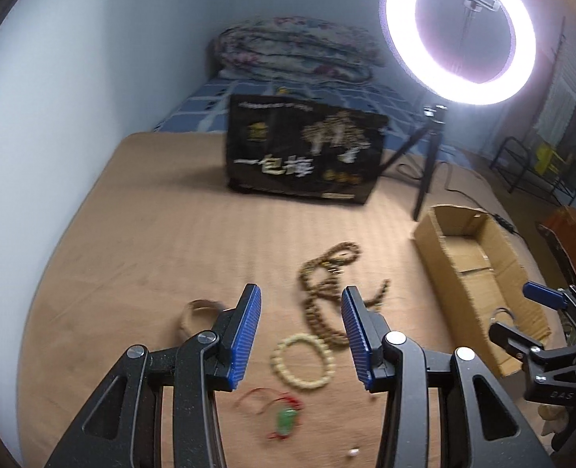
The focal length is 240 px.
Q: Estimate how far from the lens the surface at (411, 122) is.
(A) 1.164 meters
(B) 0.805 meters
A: B
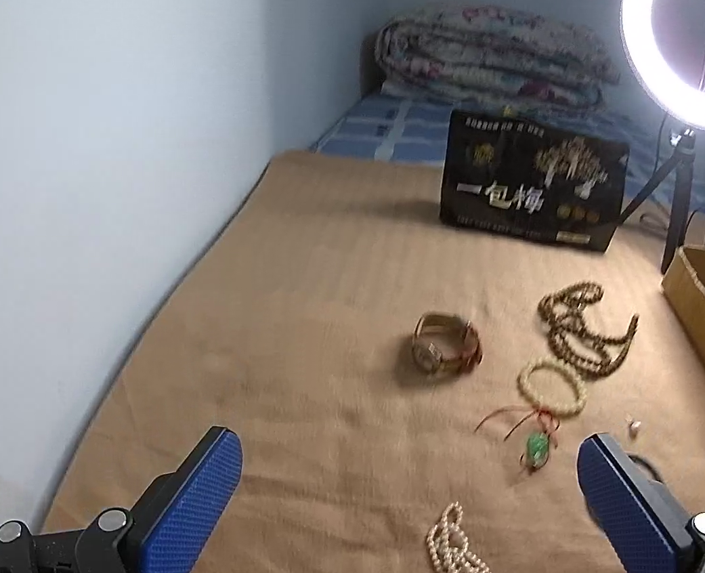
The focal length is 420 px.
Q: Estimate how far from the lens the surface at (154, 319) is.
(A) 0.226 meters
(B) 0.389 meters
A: B
